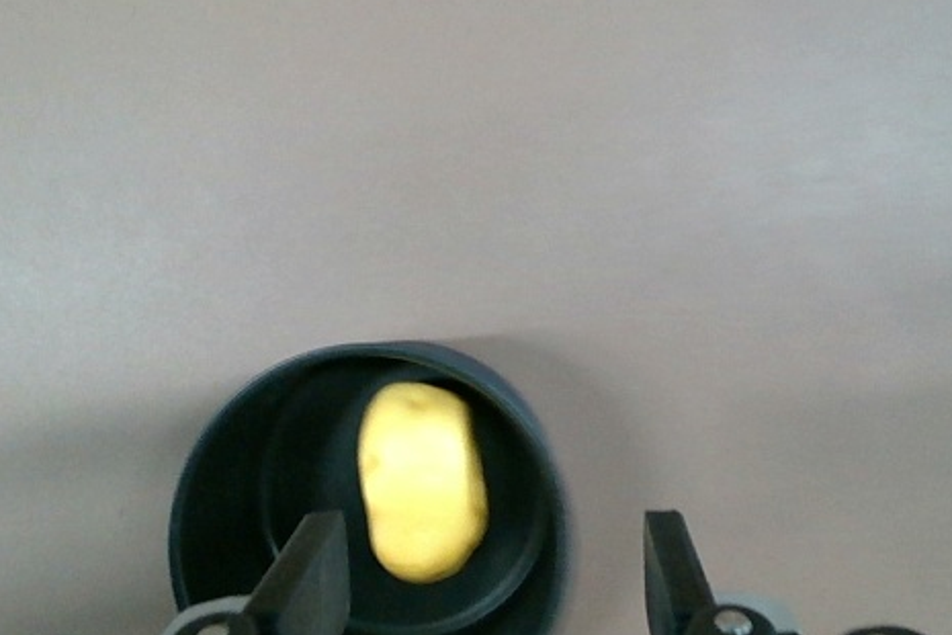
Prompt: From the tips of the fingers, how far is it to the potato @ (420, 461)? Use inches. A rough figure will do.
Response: Around 9 inches.

